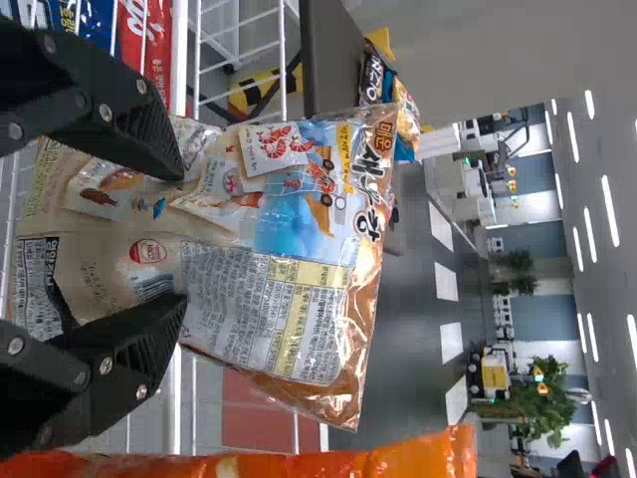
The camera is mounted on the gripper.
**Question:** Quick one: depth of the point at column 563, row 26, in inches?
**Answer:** The depth is 56 in.

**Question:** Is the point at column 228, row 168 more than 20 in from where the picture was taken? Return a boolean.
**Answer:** false

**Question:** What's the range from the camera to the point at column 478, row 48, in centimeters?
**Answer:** Roughly 153 cm.

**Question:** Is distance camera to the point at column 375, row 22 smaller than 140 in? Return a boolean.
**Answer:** true

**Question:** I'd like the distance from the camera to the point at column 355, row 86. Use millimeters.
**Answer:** Estimated at 1261 mm.

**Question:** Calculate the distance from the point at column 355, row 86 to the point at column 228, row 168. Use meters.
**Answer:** Best guess: 1.18 m.

